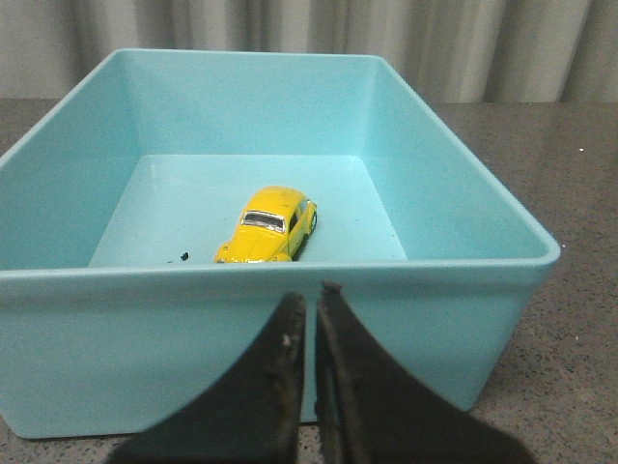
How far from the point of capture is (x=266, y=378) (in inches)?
2.86

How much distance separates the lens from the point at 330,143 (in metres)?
0.472

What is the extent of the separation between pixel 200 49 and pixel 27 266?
43.4 centimetres

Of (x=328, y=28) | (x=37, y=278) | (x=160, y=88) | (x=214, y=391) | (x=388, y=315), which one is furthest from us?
(x=328, y=28)

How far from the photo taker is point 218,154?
0.462m

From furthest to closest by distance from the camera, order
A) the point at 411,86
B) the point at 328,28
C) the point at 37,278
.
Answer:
the point at 411,86
the point at 328,28
the point at 37,278

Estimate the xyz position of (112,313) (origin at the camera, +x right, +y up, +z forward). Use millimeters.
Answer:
(-71, -36, 172)

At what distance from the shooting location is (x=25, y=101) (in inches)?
21.69

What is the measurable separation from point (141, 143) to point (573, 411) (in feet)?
1.280

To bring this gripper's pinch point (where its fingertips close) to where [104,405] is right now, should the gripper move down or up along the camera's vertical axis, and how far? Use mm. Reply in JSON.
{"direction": "down", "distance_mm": 48}

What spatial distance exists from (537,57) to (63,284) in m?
0.675

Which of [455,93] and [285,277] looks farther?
[455,93]

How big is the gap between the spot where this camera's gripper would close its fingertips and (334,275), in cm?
5.8

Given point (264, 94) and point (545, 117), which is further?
point (545, 117)

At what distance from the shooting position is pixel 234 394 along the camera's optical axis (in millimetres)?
67

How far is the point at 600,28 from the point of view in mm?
635

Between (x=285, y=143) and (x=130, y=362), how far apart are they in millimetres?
309

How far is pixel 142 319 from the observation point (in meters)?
0.175

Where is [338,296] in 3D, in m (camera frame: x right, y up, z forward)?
(0.007, -0.019, 0.109)

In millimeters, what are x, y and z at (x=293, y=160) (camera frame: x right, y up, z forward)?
(-16, 51, 463)

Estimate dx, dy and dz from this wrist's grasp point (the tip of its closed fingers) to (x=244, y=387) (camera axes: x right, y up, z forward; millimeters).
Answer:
(-9, 8, -47)

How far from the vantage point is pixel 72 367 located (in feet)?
0.610

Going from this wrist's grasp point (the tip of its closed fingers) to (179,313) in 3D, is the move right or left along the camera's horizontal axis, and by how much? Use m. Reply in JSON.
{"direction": "left", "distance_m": 0.048}

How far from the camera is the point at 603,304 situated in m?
0.318

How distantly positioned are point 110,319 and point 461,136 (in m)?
0.474

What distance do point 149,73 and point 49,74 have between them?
0.221 metres

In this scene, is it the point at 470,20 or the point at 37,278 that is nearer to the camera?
the point at 37,278
